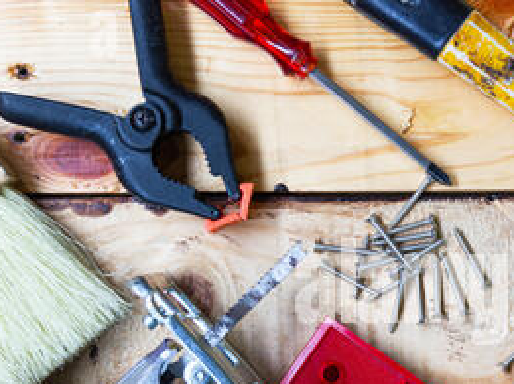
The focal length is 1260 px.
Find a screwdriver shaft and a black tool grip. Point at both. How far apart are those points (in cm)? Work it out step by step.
Screwdriver shaft: pixel (381, 127), depth ≈ 61.6 cm
Black tool grip: pixel (56, 117), depth ≈ 59.2 cm
Offset across the image ≈ 15.2 cm
Depth offset = 61.6 - 59.2 = 2.4 cm
Distance = √(offset across the image² + depth offset²) = √(15.2² + 2.4²) = 15.4 cm
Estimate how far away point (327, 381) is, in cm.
60.9
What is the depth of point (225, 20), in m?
0.602
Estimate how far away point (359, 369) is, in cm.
60.9
